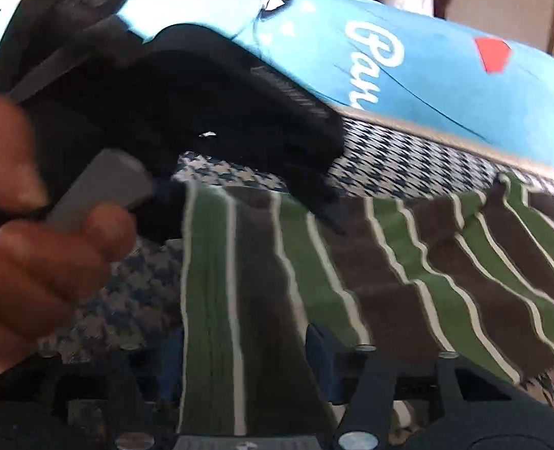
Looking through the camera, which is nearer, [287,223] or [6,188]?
[6,188]

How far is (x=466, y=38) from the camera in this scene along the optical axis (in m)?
0.459

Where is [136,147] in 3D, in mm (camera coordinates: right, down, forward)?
(-54, -31, 139)

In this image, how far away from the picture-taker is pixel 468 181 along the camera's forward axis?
381 mm

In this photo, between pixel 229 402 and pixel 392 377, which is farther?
pixel 229 402

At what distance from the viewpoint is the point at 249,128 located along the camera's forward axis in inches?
5.53

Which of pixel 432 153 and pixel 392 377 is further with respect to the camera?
pixel 432 153

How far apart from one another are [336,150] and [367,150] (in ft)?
0.907

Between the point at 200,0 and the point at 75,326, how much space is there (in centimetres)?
55.9

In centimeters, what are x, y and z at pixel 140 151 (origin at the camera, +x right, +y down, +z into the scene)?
(-5.3, -2.9, 14.0)

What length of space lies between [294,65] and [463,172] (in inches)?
11.30

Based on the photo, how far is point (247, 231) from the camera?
25.0cm

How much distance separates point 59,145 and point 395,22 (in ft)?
1.702

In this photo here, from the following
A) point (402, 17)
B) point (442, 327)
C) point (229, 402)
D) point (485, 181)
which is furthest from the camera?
point (402, 17)

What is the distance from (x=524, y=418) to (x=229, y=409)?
0.120m

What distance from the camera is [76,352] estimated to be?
0.528 feet

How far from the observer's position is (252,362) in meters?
0.167

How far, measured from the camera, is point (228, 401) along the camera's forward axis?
0.149 m

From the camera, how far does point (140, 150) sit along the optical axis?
0.140 m

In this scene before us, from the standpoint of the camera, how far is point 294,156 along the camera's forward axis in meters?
0.151

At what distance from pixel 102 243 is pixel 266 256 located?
130 mm

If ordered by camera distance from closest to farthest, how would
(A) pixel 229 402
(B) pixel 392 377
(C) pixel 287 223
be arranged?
(B) pixel 392 377 < (A) pixel 229 402 < (C) pixel 287 223

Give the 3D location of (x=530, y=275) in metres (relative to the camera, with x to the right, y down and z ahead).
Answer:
(0.194, 0.036, 0.241)
